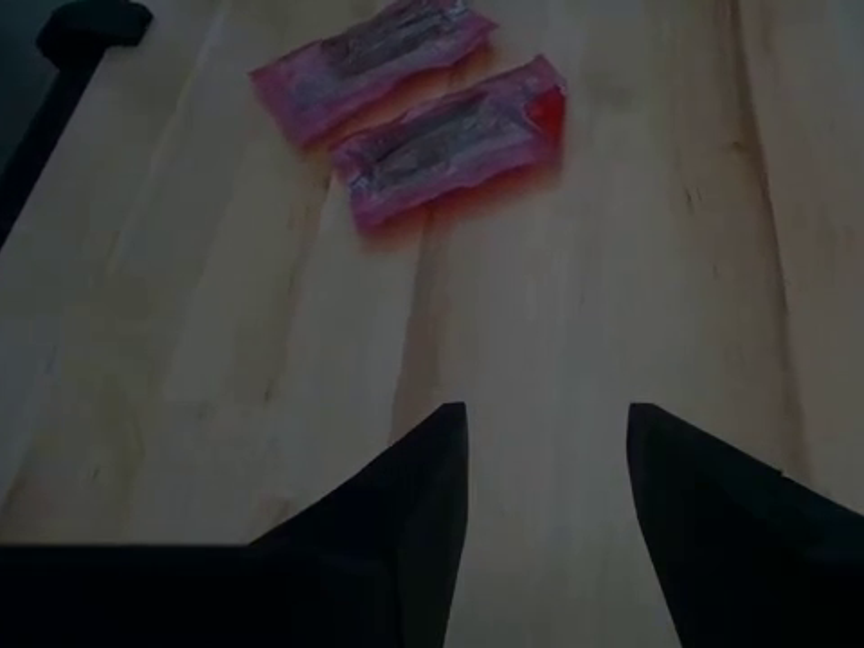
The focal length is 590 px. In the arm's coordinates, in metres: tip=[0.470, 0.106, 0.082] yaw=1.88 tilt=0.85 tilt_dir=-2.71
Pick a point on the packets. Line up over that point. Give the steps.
Packets: at (452, 144)
Where the gripper would land: (570, 514)
Error right in the picture ≈ -0.040 m
Error up in the picture ≈ 0.153 m
Picture right, in the arm's axes = (cos(yaw), sin(yaw)) = (cos(1.88), sin(1.88)) = (-0.304, 0.953)
Picture up, in the arm's axes = (-sin(yaw), cos(yaw)) = (-0.953, -0.304)
Move = error right × picture right + error up × picture up = -0.040 × (-0.304, 0.953) + 0.153 × (-0.953, -0.304) = (-0.134, -0.085) m
Goal = tip + move = (0.470, 0.106) + (-0.134, -0.085) = (0.336, 0.021) m
Length of the move = √((-0.134)² + (-0.085)²) = 0.159 m
Lined up already (within 0.02 m)? 0.159 ≥ 0.02, so no
